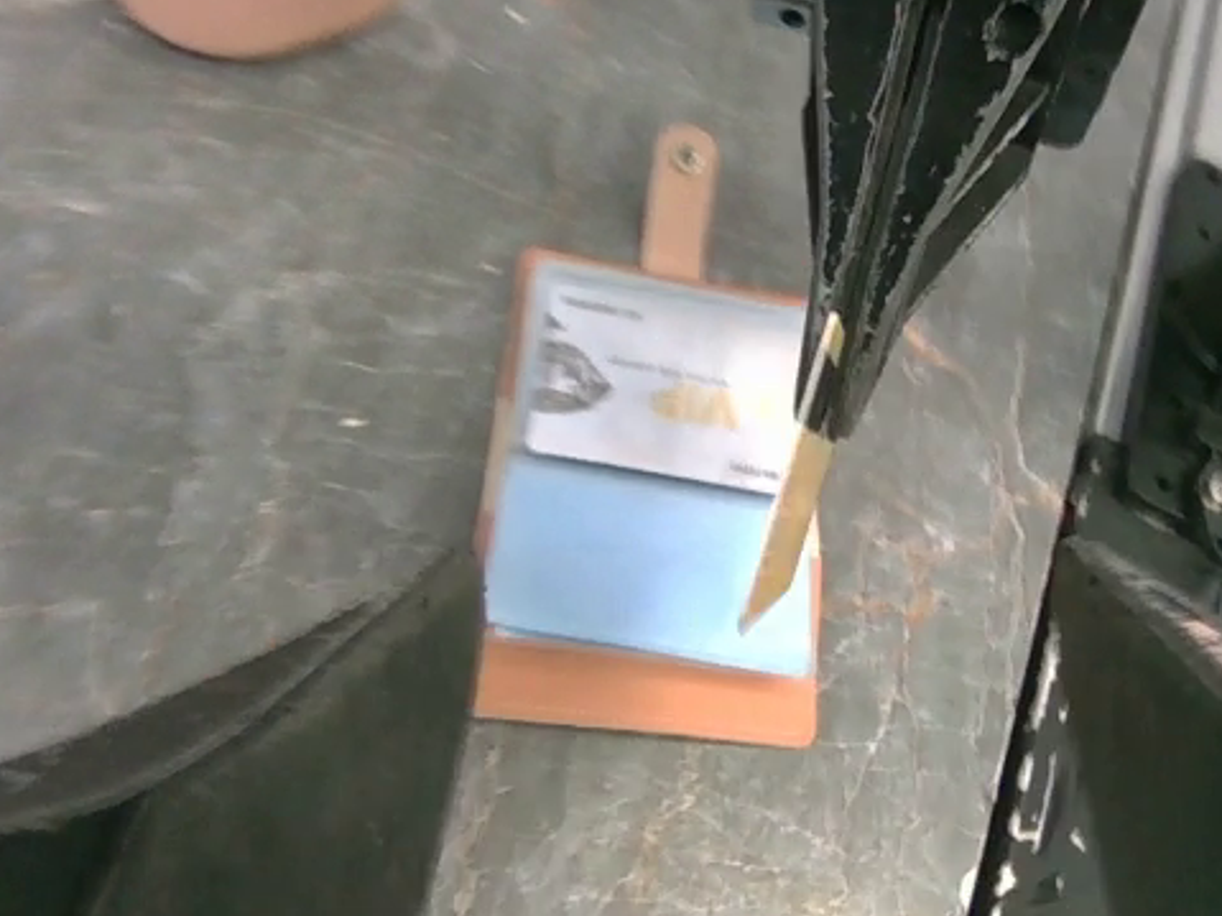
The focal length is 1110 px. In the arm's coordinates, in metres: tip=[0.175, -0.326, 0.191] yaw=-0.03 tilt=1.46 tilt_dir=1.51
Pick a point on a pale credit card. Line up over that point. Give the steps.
Pale credit card: pixel (662, 391)
Spot straight below the gripper: (586, 849)
Error right in the picture: about 0.008 m
Error up in the picture: about 0.130 m
Picture right, in the arm's axes = (cos(yaw), sin(yaw)) = (cos(-0.03), sin(-0.03)) = (1.000, -0.030)
Picture up, in the arm's axes = (-sin(yaw), cos(yaw)) = (0.030, 1.000)
Move = error right * picture right + error up * picture up = 0.008 * (1.000, -0.030) + 0.130 * (0.030, 1.000) = (0.012, 0.130) m
New position = tip + move = (0.175, -0.326) + (0.012, 0.130) = (0.187, -0.196) m
Length of the move = sqrt(0.012^2 + 0.130^2) = 0.131 m
Already lined up (within 0.02 m)? 0.131 >= 0.02, so no
